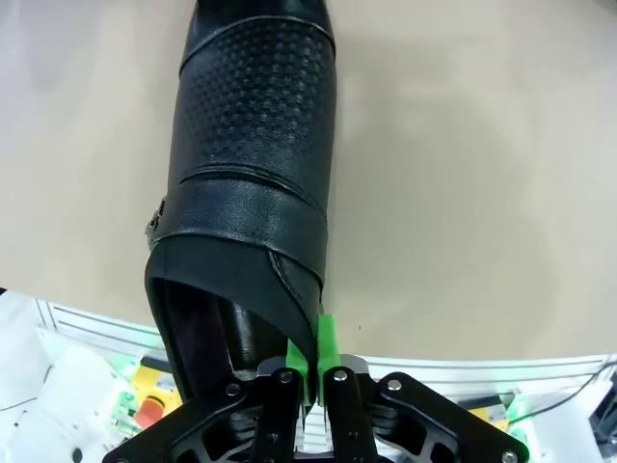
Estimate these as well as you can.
depth from camera for the spot at 283,226
I need it in centimeters. Reply in plain English.
Looks like 11.2 cm.
depth from camera for the spot at 245,422
I need it in centimeters. Reply in plain English.
Looks like 9.4 cm.
depth from camera for the spot at 486,166
I need it in centimeters. Reply in plain English.
Looks like 19.3 cm.
depth from camera for the spot at 468,220
I need it in centimeters. Reply in plain English.
Looks like 20.8 cm.
depth from camera for the spot at 209,36
I need it in centimeters. Reply in plain English.
Looks like 13.3 cm.
depth from camera for the spot at 541,121
I need it in centimeters. Reply in plain English.
Looks like 17.5 cm.
How far off is the spot at 372,406 from whoever took this picture, in centimeters? Reply in plain English.
That's 9.5 cm.
